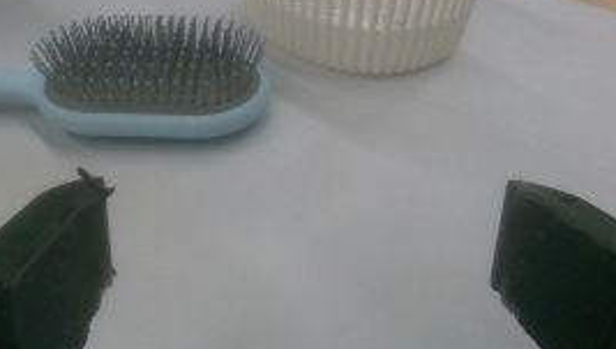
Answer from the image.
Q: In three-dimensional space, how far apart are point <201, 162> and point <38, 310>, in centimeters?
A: 16.6cm.
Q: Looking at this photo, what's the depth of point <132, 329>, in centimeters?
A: 16.6cm.
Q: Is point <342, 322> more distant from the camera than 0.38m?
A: No.
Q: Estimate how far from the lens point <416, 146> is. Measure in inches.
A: 9.8in.
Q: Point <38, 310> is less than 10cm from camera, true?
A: Yes.
